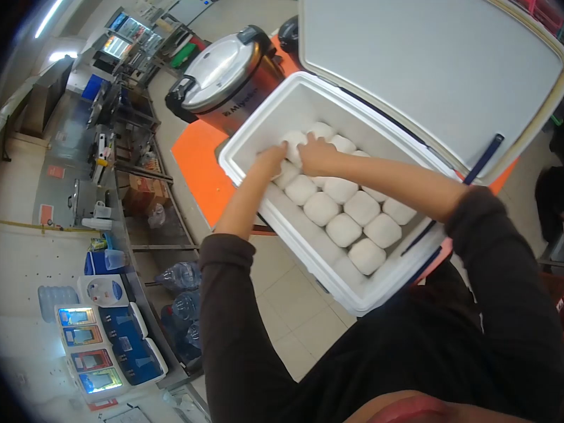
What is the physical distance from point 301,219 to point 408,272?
0.342 metres

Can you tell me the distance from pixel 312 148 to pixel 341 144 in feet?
0.698

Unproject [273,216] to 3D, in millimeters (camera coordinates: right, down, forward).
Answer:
(-18, 10, 441)

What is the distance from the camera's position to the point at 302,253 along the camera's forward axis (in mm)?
400

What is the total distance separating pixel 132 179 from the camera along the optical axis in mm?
1911

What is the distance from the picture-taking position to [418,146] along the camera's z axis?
1.078ft

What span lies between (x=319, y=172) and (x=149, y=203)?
7.454ft

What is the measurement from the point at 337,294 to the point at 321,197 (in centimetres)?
27.7

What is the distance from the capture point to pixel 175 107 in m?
0.684

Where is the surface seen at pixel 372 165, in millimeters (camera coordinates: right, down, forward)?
(129, -67, 287)

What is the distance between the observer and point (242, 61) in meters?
0.574

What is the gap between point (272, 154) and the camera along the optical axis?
1.555 feet

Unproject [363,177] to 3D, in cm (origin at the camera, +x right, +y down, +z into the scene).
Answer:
(12.1, -5.1, 30.6)

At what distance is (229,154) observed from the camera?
0.523m

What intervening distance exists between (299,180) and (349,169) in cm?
30.7

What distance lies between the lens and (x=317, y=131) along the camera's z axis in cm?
60.7

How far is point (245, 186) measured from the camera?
1.314ft
